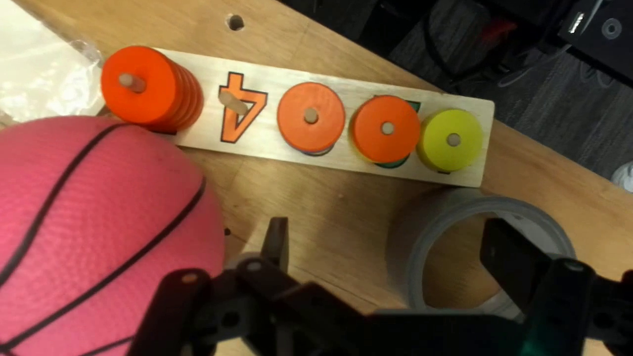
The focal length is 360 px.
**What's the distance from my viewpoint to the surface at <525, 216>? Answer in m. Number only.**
0.187

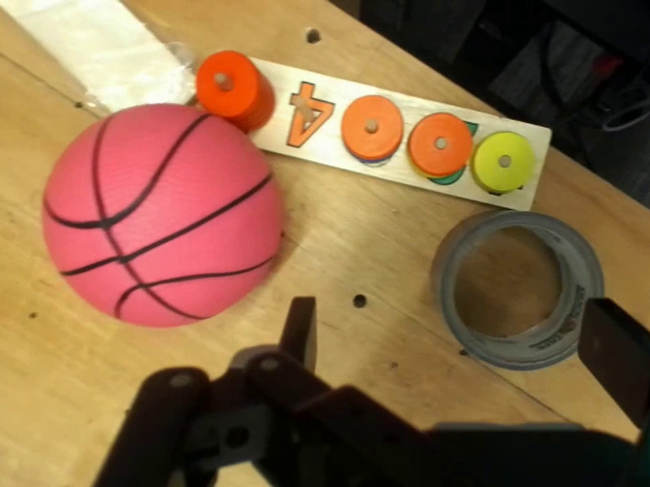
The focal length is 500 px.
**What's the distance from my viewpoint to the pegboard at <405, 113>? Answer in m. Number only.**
0.304

